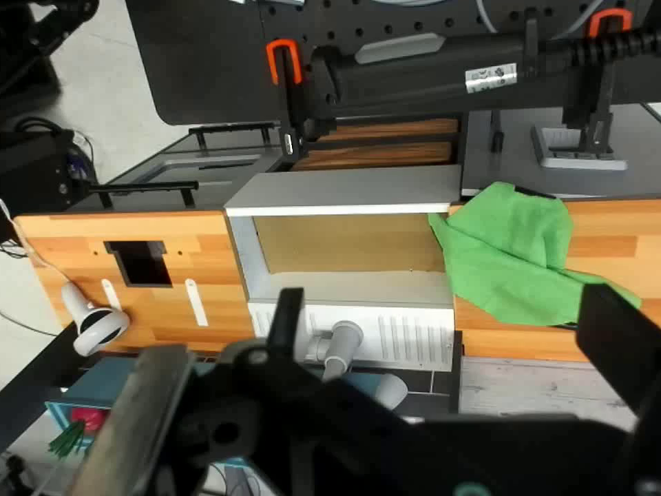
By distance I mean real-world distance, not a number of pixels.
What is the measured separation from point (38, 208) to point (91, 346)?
726 mm

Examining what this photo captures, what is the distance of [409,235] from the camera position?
0.800m

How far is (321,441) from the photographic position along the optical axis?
8.8 centimetres

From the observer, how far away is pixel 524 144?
2.520 ft

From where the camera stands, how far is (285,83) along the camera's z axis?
467mm

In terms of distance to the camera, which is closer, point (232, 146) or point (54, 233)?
point (54, 233)

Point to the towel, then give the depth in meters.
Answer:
[510, 262], 0.645 meters

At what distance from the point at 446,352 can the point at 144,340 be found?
54.8 centimetres

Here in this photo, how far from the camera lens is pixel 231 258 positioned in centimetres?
80.3

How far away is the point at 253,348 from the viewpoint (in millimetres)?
115

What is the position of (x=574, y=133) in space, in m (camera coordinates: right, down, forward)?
(0.367, -0.171, 0.740)

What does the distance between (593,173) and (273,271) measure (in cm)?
53.7

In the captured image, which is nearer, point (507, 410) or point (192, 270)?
point (507, 410)

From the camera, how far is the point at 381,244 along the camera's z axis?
32.41 inches

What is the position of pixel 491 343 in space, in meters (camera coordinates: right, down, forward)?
(0.240, 0.142, 0.740)

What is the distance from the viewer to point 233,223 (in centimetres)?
78.8

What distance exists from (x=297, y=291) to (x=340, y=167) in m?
0.770

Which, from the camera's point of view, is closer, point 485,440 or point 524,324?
point 485,440
